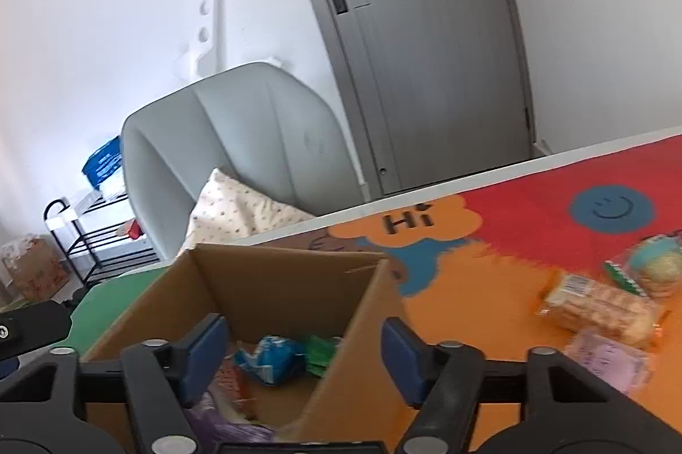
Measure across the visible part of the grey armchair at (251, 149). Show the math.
True size ≈ 45.3 cm
Edges: (125, 186), (339, 124)
Size in the image = √((339 - 125)² + (186 - 124)²) = 223 px
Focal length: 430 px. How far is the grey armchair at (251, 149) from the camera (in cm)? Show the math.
Depth = focal length × true size / size in the image = 430 × 45.3 / 223 = 87.3 cm
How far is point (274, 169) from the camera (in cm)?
93.6
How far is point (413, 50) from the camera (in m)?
1.70
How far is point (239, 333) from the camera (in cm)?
34.0
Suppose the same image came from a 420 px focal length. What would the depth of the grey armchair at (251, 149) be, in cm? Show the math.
Depth = focal length × true size / size in the image = 420 × 45.3 / 223 = 85.3 cm
